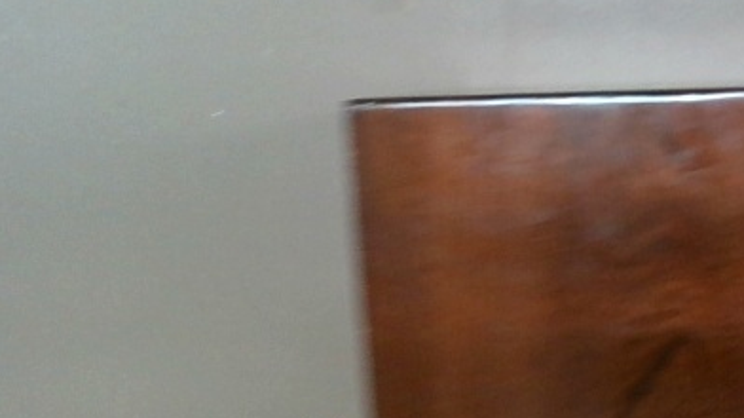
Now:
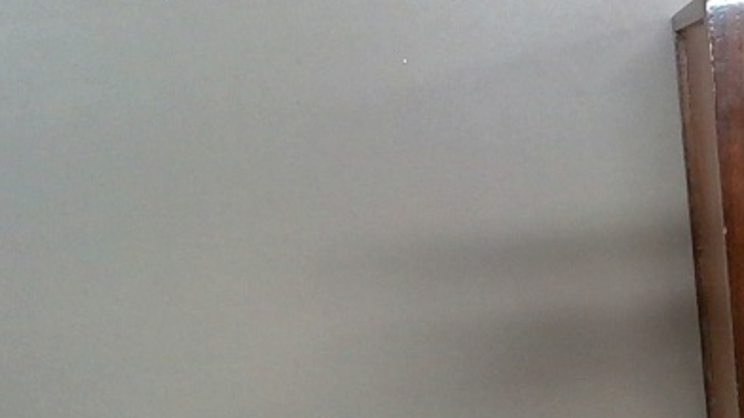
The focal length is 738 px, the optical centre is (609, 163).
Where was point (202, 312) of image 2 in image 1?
[22, 333]
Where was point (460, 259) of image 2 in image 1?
[260, 305]
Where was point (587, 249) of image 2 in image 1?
hidden
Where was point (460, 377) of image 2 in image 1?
out of view
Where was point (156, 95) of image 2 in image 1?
out of view
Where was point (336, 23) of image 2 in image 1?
[157, 72]
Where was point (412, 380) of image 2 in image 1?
[211, 417]
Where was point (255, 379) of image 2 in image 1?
[67, 400]
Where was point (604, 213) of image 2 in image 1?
hidden
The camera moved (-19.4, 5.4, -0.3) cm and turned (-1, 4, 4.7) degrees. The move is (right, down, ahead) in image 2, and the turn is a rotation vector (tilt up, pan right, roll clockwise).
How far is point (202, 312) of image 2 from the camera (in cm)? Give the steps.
In image 1: (22, 333)
Lens distortion: small
Without the rotation = (22, 333) rotated by (1, -4, -4.7) degrees = (-47, 382)
Disparity in x = -47 - 202 = -249 px
Pixels from centre = -47 - 609 = -656 px
Depth = (focal length × move right - pixels from centre × move ahead) / disparity = (738 × (-19.4) - (-656) × (-0.3)) / (-249) = (-14317.2 - 196.8) / (-249) = -14514 / (-249) = 58.3 cm
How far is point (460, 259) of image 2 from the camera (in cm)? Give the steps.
In image 1: (260, 305)
Lens distortion: small
Without the rotation = (260, 305) rotated by (1, -4, -4.7) degrees = (209, 328)
Disparity in x = 209 - 460 = -251 px
Pixels from centre = 209 - 609 = -400 px
Depth = (focal length × move right - pixels from centre × move ahead) / disparity = (738 × (-19.4) - (-400) × (-0.3)) / (-251) = (-14317.2 - 120) / (-251) = -14437.2 / (-251) = 57.5 cm
